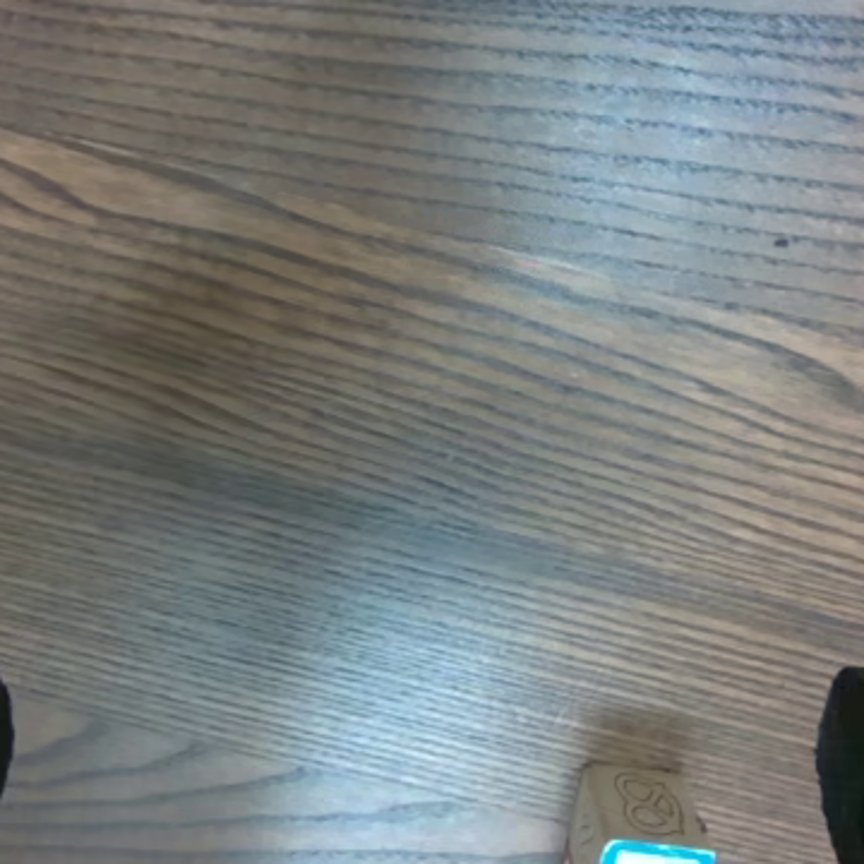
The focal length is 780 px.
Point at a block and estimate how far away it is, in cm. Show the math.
Pixel: (637, 826)
Opposite edges: (574, 813), (697, 813)
Apparent size = 697 - 574 = 123 px
True size ≈ 3.5 cm
Depth = focal length · true size / apparent size = 780 · 3.5 / 123 = 22.2 cm
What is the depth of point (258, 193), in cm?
19.1
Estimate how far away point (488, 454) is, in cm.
20.8
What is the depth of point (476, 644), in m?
0.225
